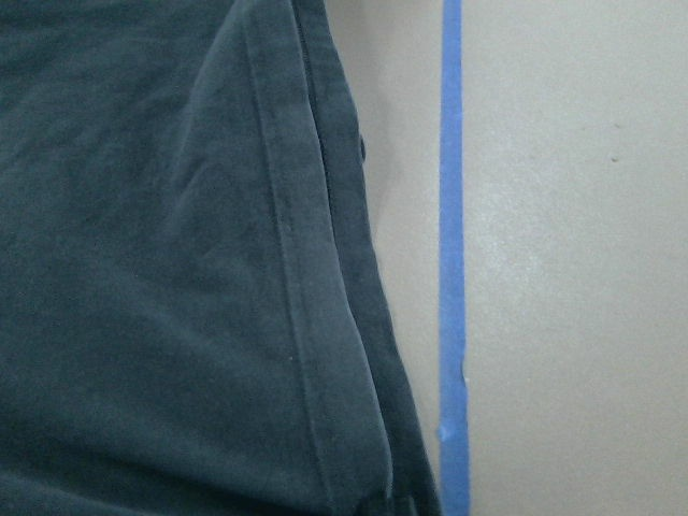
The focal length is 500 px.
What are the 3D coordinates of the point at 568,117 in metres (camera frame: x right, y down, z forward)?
(0.107, -0.066, 0.238)

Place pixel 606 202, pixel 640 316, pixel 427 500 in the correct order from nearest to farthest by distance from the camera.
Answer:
pixel 427 500 < pixel 640 316 < pixel 606 202

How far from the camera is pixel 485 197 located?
0.709ft

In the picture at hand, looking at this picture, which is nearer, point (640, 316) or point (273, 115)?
point (640, 316)

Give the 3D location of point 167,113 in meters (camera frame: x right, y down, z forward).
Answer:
(-0.084, -0.068, 0.235)

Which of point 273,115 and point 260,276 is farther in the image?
point 273,115

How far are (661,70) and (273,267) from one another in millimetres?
222

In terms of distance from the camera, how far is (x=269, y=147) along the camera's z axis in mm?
224

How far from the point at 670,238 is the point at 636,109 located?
7.2 centimetres

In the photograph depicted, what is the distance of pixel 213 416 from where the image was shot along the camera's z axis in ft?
0.58

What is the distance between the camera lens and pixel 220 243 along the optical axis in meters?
0.21

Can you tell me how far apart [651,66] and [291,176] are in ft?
0.64

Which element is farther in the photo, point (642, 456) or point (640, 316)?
point (640, 316)

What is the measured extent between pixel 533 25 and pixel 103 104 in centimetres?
22.4

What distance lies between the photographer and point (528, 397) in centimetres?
17.8

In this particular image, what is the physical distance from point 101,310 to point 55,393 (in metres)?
0.03

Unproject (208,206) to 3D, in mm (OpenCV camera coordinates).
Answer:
(-59, -21, 213)

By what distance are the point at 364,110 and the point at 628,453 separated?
0.18 m

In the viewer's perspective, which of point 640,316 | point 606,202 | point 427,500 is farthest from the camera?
point 606,202

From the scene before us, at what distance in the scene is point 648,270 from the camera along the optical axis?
0.20 meters

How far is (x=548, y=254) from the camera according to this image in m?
0.20

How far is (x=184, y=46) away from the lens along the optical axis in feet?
0.83

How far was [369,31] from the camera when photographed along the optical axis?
0.853ft
